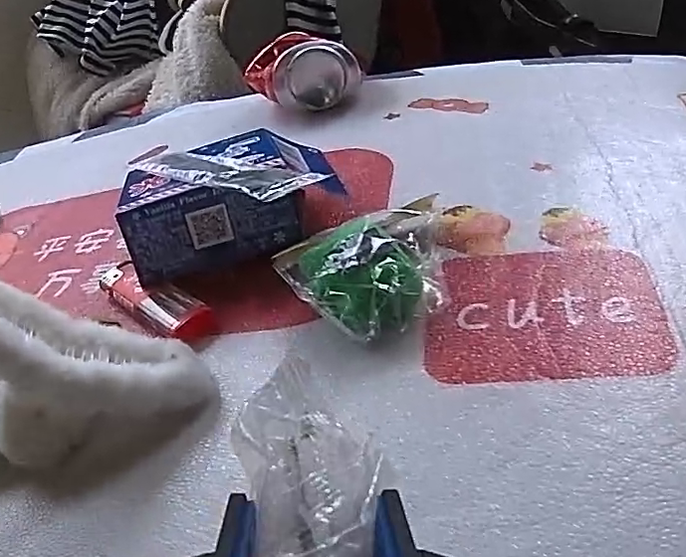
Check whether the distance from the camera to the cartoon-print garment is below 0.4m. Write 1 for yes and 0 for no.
not visible
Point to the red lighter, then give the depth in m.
(158, 308), 0.270m
